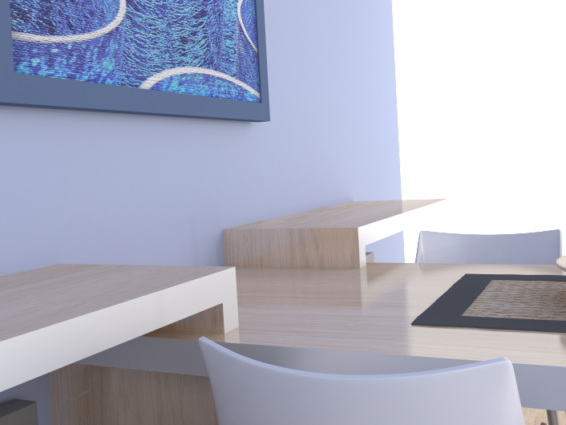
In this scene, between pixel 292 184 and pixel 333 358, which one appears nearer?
pixel 333 358

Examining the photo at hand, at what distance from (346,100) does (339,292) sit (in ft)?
6.04

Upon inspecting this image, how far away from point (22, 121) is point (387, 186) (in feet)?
9.06

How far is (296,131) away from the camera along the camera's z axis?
113 inches

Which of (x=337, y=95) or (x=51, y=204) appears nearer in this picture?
(x=51, y=204)

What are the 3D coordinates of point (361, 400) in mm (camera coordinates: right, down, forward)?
(97, 233, 896)

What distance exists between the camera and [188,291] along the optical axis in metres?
1.27

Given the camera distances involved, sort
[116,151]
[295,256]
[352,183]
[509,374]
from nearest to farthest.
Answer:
[509,374] < [116,151] < [295,256] < [352,183]

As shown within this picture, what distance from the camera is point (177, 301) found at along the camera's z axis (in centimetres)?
124

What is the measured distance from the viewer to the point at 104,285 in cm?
128

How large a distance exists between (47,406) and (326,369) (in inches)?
28.0

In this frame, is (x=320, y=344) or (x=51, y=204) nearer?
(x=320, y=344)

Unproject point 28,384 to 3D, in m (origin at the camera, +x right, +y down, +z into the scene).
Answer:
(-0.55, 0.37, 1.53)

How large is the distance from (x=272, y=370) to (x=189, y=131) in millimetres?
1309

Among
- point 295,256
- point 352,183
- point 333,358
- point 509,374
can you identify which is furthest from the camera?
point 352,183

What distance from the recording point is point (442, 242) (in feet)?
7.88

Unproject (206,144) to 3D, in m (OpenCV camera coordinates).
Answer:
(-0.24, -0.21, 2.23)

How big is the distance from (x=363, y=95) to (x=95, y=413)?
2521 millimetres

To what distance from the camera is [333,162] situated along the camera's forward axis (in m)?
3.26

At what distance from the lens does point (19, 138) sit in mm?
1513

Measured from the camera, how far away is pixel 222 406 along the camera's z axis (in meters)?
1.05

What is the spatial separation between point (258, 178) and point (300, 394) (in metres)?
1.67

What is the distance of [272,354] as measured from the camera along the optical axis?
4.19 ft
